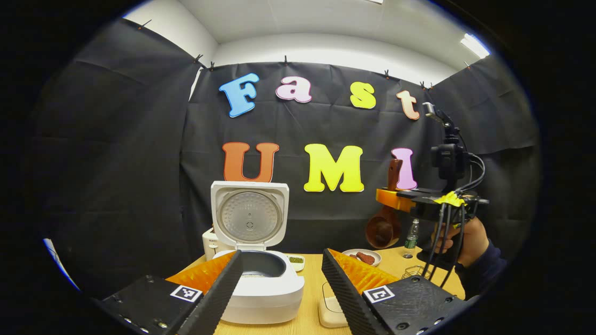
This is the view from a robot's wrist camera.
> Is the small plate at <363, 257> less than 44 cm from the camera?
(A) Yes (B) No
(B) No
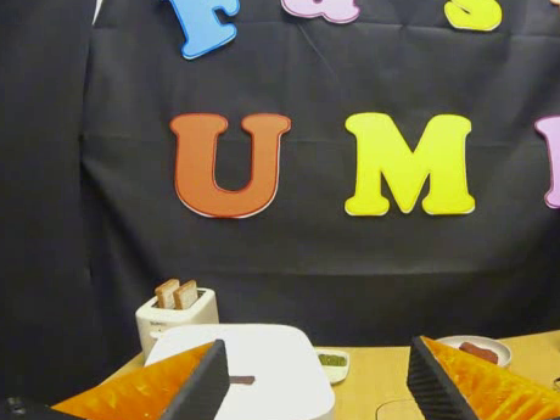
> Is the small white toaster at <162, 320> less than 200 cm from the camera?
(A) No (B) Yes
(B) Yes
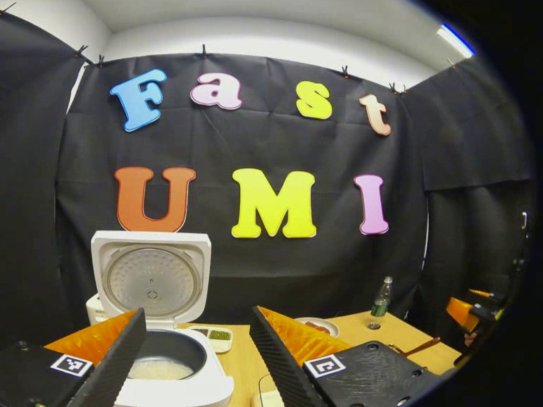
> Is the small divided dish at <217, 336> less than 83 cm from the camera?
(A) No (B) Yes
(B) Yes
